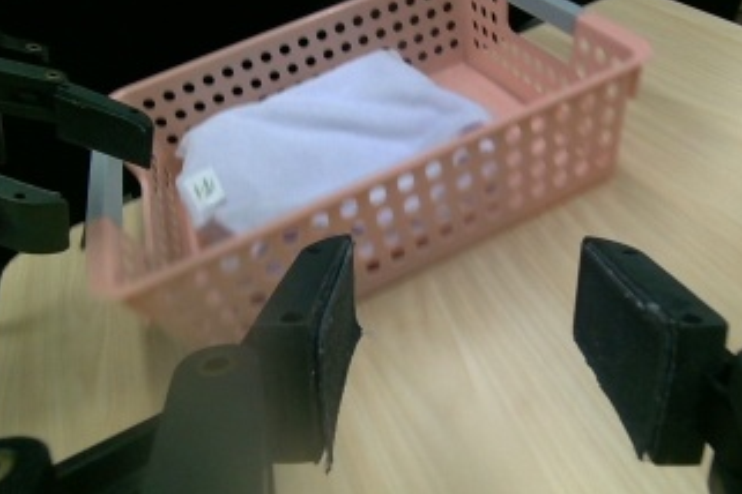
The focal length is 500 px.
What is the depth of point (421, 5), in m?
0.401
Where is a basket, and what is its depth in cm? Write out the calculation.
Location: (479, 183)
Edges: (87, 250), (637, 39)
Apparent size = sqrt((637 - 87)^2 + (250 - 39)^2) = 589 px
Actual size: about 29.9 cm
Distance from the camera = focal length * actual size / apparent size = 500 * 29.9 / 589 = 25.4 cm
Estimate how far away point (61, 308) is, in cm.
33.9
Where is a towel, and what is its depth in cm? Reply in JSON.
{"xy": [292, 146], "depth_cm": 32.9}
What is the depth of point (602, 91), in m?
0.258
